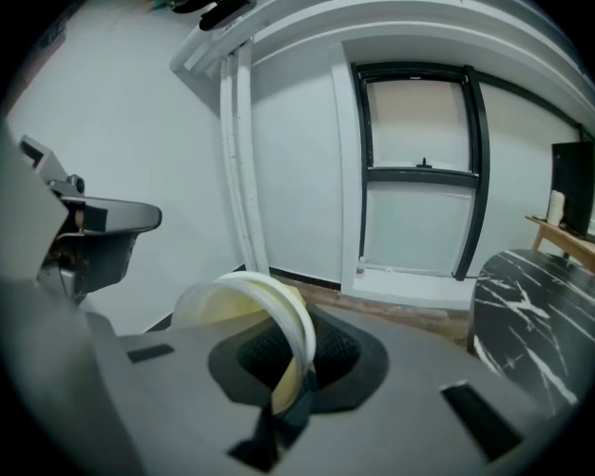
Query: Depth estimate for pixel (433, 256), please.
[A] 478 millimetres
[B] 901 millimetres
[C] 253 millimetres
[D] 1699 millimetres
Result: B
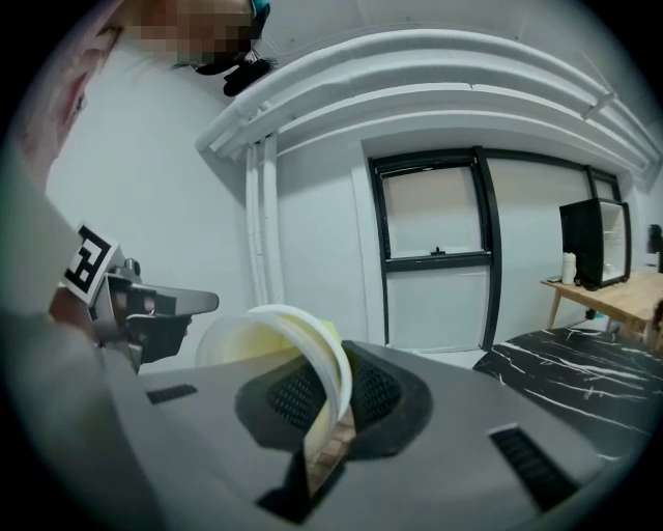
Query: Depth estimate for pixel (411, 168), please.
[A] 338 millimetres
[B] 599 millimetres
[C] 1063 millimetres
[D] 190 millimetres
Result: C
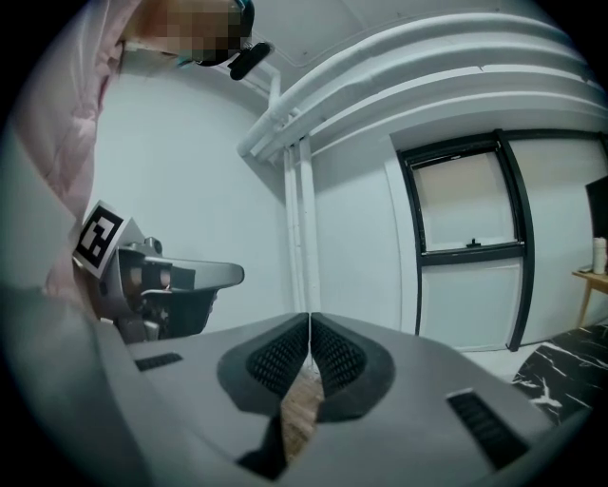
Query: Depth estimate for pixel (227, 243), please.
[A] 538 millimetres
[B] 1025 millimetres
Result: B
